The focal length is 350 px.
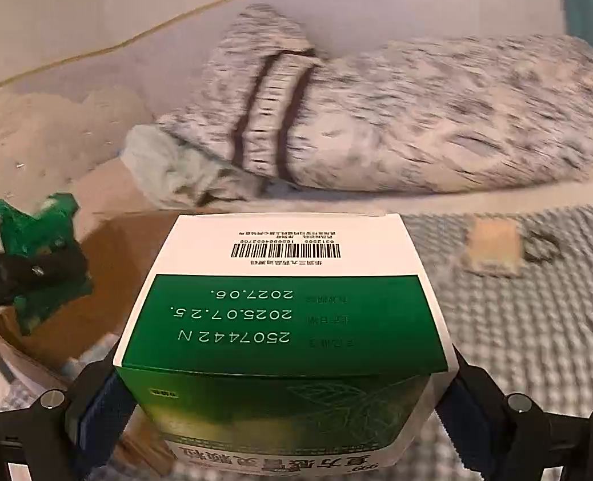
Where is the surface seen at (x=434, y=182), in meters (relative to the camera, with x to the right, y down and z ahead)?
(0.247, -0.103, 0.591)

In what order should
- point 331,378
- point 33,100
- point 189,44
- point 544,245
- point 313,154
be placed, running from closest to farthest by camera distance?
point 331,378 → point 544,245 → point 313,154 → point 33,100 → point 189,44

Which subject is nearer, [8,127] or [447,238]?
[447,238]

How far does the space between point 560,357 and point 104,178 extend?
3.080 feet

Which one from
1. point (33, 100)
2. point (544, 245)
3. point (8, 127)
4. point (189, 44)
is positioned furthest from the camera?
point (189, 44)

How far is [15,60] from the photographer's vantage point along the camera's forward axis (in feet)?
3.292

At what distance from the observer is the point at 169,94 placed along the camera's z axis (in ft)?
5.125

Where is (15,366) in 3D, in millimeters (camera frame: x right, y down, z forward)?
(-287, 132, 260)

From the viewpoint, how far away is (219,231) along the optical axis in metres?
0.128

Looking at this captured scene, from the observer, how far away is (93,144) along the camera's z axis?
133.7 centimetres

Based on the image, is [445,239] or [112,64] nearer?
[445,239]

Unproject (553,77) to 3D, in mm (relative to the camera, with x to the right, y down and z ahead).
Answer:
(598, -369, 589)

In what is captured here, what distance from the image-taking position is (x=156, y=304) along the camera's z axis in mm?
98

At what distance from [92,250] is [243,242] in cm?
41.7

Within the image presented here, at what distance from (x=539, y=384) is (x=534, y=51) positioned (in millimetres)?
826

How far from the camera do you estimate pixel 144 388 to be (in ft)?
0.278

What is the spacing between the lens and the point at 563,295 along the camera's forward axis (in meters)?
0.344

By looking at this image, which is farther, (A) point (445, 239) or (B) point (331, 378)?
(A) point (445, 239)

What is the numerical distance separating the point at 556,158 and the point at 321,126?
18.03 inches

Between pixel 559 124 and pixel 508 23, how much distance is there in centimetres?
73.3

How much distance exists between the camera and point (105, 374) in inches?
3.20

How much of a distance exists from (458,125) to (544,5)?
93.3 cm

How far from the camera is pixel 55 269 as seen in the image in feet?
0.552
